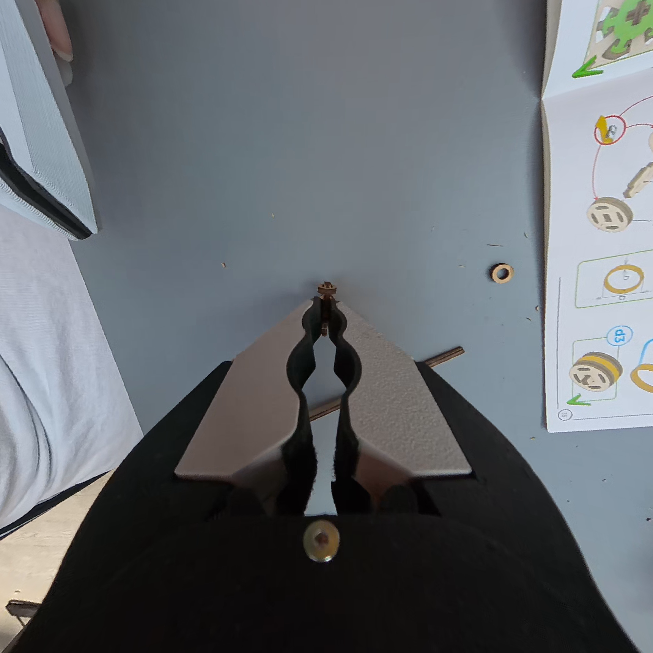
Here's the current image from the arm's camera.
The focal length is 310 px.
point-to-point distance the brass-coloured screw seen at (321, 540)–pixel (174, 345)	16.5 cm
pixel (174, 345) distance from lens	18.7 cm
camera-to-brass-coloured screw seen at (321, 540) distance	5.2 cm
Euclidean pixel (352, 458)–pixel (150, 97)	18.1 cm
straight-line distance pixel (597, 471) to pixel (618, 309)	9.1 cm
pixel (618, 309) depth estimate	13.7 cm
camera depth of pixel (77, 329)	21.1 cm
